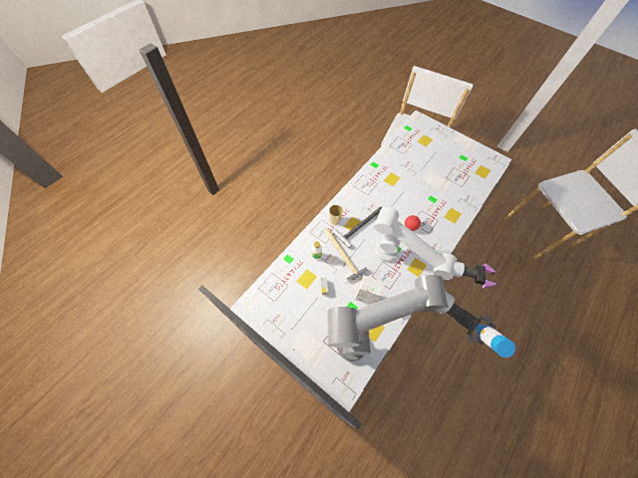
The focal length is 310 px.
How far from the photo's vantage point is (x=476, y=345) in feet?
6.988

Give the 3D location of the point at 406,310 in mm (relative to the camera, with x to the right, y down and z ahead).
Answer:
(294, 240, 1046)

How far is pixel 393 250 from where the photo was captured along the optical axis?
4.606 ft

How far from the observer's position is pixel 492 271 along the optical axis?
1.344 metres

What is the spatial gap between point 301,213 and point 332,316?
1670 mm

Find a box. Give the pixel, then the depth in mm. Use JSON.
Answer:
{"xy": [370, 291], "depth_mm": 1279}

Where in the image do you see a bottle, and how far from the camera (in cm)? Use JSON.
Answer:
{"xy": [495, 341], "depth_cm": 103.3}

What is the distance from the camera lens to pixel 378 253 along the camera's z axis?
58.94 inches

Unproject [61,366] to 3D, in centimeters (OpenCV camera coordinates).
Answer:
(-166.5, 82.8, 200.4)

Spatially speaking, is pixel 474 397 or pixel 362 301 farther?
pixel 474 397

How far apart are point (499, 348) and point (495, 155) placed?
1.279 meters

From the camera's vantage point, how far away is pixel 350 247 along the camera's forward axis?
1.543m

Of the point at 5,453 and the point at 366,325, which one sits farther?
the point at 5,453

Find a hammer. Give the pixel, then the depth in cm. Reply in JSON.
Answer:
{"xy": [346, 259], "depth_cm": 149.0}

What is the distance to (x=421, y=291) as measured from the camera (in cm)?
108.8

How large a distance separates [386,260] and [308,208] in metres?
1.237

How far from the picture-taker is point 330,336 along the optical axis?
3.172ft

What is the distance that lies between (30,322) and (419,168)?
2.759m

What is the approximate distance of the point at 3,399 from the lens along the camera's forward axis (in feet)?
6.272
